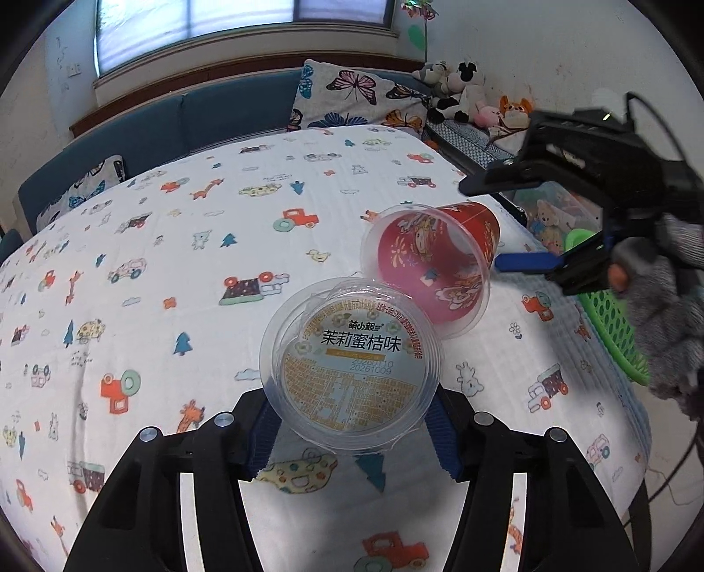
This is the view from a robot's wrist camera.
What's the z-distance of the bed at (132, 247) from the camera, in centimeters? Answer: 22.5 centimeters
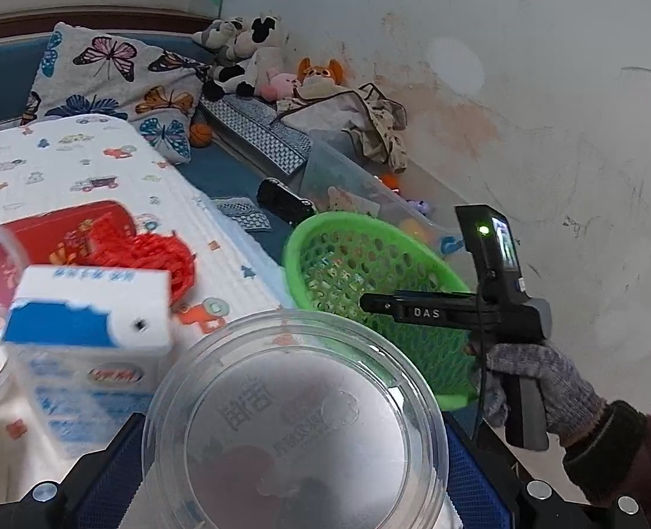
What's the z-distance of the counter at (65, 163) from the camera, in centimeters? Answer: 34.2 centimeters
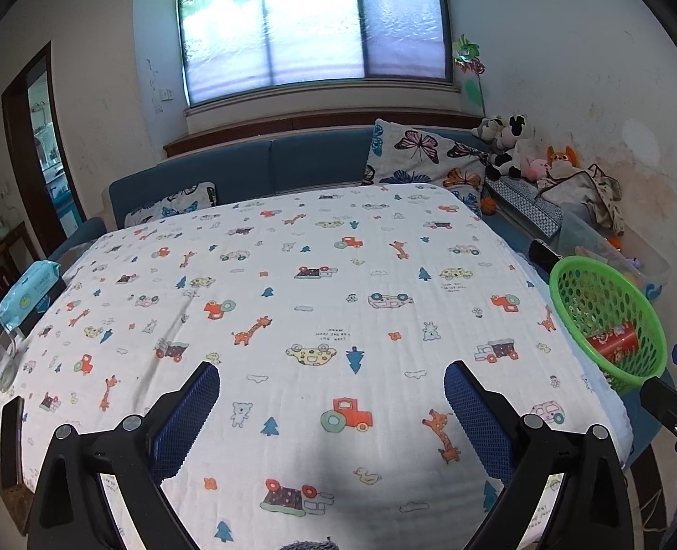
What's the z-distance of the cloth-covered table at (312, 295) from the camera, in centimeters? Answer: 35.3 centimeters
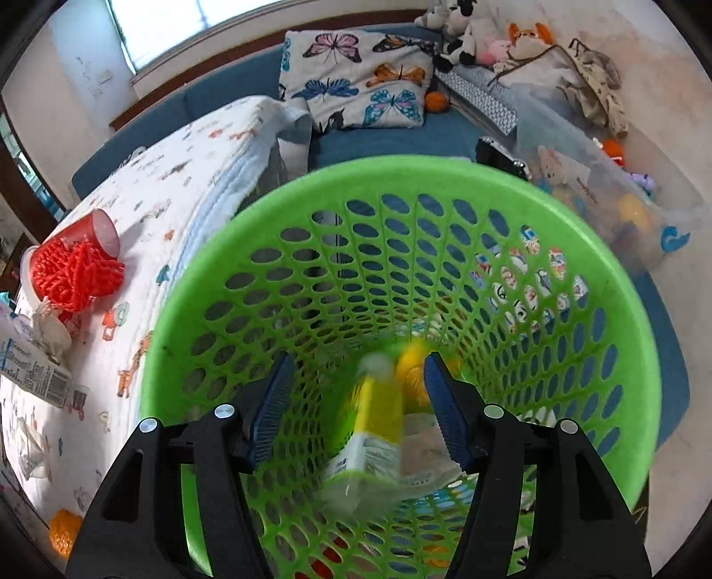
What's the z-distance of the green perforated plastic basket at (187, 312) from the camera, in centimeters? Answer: 13.2 centimeters
